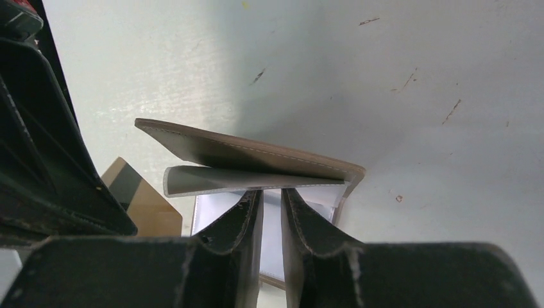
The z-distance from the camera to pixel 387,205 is 172 millimeters.
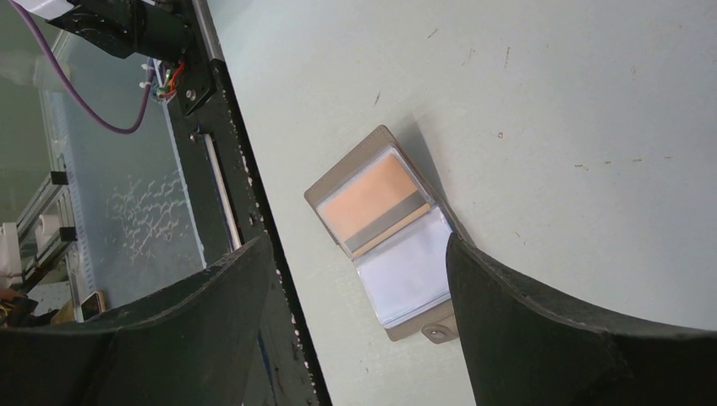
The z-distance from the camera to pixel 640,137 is 224 millimeters.
